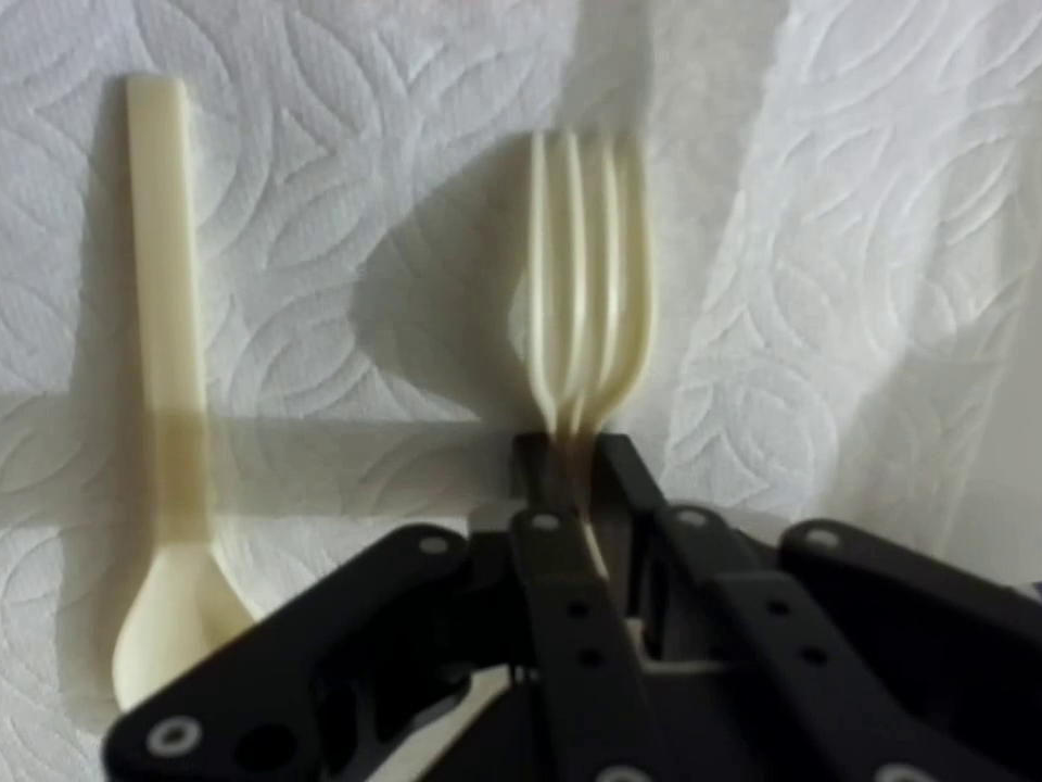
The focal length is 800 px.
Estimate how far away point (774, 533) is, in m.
0.183
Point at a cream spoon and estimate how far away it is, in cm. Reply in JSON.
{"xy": [167, 326], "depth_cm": 15.2}
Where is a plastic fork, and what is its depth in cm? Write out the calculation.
Pixel: (591, 273)
Endpoints: (584, 508), (590, 133)
Span in the image = √((590 − 584)² + (508 − 133)²) = 375 px
Actual span ≈ 7.7 cm
Distance = focal length × actual span / span in the image = 800 × 7.7 / 375 = 16.4 cm
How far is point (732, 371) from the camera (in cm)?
16.8
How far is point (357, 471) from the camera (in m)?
0.171
